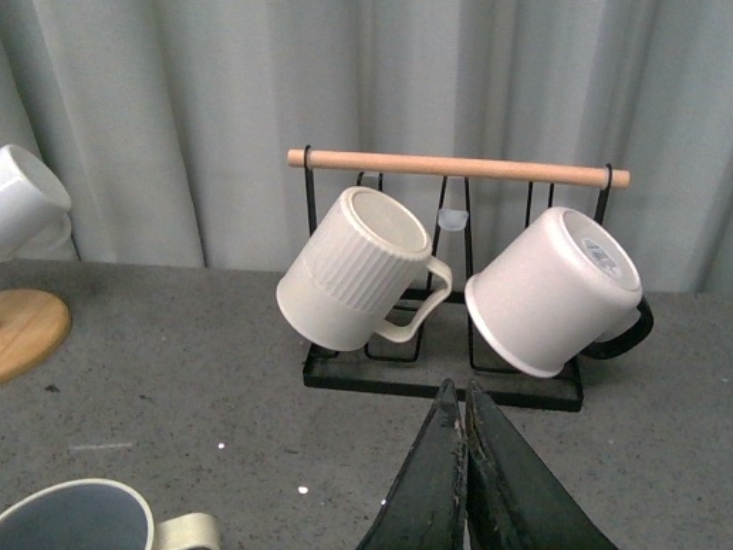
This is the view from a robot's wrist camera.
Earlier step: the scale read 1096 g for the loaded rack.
Determine whether the surface at (178, 111) is positioned at a distance of less than 20 centimetres from the camera. Return a boolean. false
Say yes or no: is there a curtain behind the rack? Yes, there is
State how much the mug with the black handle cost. I can't tell its price from the photo.
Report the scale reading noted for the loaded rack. 1096 g
I want to know how far the surface at (402, 410) is from the camera. (in centimeters) Number only. 44.4
How far away does the mug near (51, 545) sit from the point where this was shot in centimeters? Number only. 28.6
between the pale grey curtain near (159, 47) and the surface at (205, 243) which is further from camera surface at (205, 243)
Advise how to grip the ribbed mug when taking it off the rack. Gently, by its handle
